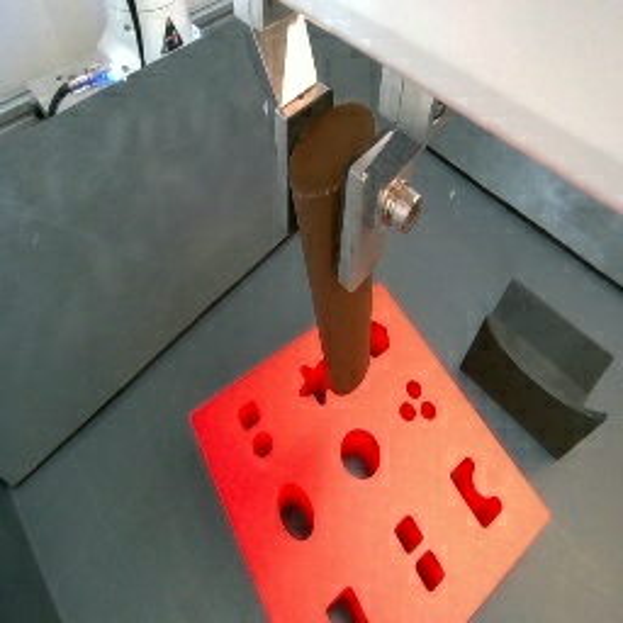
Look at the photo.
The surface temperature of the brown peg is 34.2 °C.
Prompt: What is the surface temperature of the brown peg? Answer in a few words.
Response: 34.2 °C

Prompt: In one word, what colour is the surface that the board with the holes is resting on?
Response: Grey

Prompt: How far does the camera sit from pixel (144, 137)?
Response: Roughly 412 mm

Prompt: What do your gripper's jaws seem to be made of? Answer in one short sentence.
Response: They seem to be made of metal.

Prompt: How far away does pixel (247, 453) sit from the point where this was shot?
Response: Roughly 339 mm

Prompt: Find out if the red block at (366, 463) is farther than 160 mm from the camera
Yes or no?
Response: Yes

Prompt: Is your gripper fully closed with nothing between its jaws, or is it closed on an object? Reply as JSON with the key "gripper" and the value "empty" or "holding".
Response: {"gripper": "holding"}

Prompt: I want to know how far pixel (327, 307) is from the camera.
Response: Roughly 167 mm

